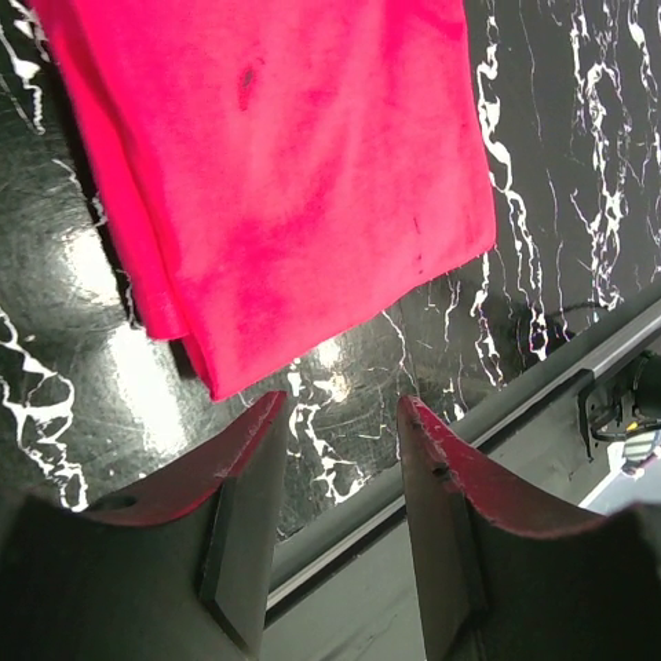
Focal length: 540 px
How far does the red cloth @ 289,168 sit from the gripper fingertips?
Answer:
14.8 cm.
